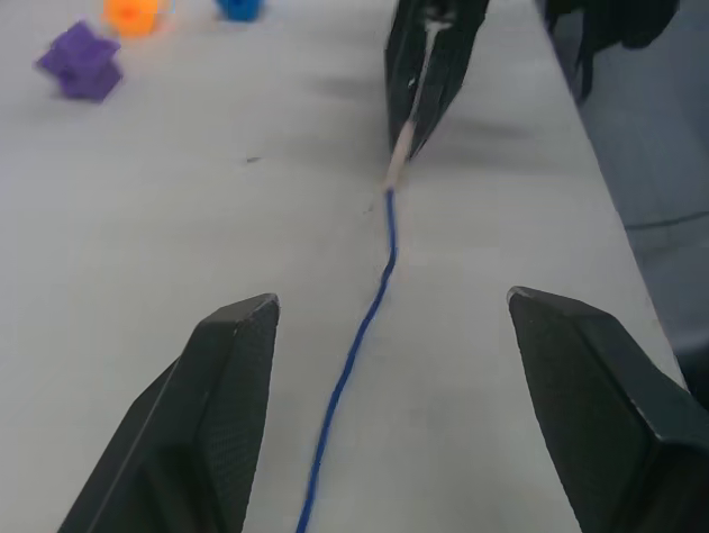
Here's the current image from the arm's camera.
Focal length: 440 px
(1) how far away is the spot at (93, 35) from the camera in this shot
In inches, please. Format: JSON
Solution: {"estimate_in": 9.3}
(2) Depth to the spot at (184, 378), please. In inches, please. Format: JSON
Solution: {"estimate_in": 2.5}
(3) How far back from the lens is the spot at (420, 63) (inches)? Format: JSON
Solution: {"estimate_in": 7.1}
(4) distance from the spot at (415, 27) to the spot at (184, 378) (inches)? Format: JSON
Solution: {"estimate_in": 6.9}
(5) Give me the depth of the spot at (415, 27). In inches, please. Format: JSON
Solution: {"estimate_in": 7.2}
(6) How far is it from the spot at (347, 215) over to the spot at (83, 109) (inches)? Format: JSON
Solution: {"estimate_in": 7.1}
